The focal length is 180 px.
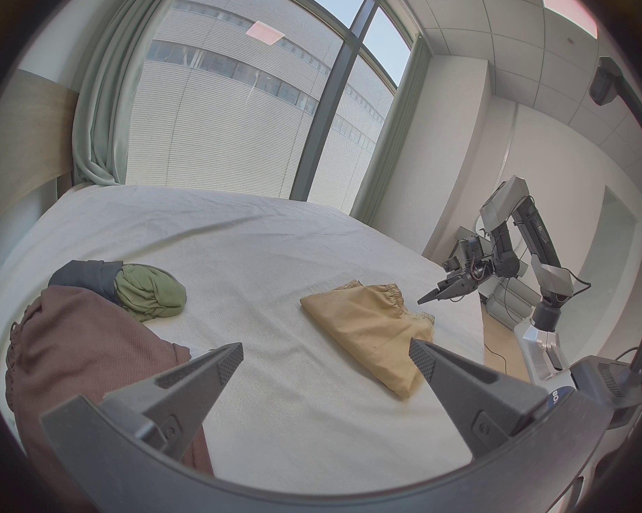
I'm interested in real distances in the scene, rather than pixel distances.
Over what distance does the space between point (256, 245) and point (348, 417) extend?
468 millimetres

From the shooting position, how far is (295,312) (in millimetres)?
335

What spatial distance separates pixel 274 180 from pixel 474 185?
8.503ft

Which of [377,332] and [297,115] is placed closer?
[377,332]

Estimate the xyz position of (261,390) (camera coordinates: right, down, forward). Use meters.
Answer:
(-0.076, 0.170, 0.187)

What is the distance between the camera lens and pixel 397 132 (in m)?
1.685

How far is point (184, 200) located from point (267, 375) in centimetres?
80.7

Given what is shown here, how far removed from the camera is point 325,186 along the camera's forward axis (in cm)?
167.1

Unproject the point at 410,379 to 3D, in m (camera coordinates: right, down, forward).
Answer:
(0.137, 0.190, 0.222)

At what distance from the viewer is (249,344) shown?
24.1cm

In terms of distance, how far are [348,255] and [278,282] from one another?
354 millimetres

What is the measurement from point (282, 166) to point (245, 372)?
4.924ft

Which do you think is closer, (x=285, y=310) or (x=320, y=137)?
(x=285, y=310)

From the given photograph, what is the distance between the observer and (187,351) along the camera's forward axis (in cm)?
17.8

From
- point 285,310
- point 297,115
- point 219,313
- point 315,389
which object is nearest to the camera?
point 315,389

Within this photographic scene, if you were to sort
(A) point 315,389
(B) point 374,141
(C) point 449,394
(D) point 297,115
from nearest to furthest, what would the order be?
1. (C) point 449,394
2. (A) point 315,389
3. (D) point 297,115
4. (B) point 374,141

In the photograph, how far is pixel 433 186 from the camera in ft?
5.696

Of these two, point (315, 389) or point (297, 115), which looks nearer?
point (315, 389)

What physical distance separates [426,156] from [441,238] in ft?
3.814

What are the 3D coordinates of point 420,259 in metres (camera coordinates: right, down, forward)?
(0.624, 0.019, 1.035)

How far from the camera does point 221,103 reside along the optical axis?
815 mm

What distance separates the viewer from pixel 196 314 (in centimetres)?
24.6

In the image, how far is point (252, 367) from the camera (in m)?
0.210
